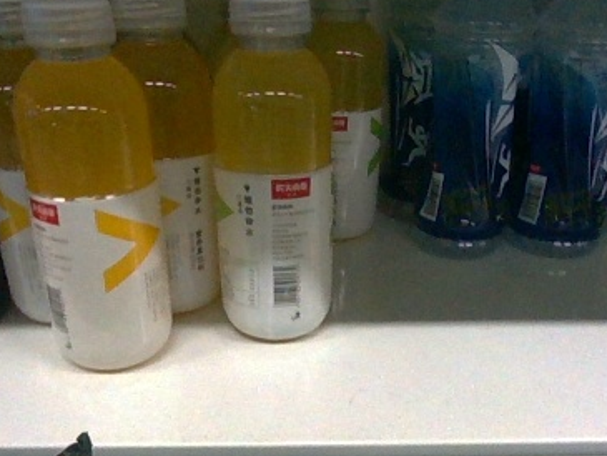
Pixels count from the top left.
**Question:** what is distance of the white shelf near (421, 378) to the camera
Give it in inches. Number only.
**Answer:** 14.0

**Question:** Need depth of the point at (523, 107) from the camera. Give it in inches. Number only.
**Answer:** 19.2

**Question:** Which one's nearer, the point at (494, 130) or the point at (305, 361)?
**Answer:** point at (305, 361)

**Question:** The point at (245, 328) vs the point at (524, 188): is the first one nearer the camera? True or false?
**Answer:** true

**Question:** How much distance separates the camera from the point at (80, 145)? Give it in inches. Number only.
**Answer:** 12.2

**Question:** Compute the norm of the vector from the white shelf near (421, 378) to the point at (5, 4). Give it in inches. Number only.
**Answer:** 11.4

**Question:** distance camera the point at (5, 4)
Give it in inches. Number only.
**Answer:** 13.6

